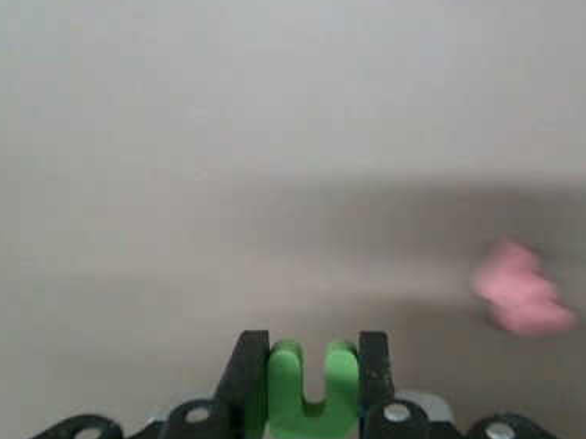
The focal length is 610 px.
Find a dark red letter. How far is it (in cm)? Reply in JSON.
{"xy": [524, 290], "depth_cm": 23.9}
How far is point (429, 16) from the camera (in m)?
0.241
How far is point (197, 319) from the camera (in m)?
0.262
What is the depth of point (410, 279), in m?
0.251
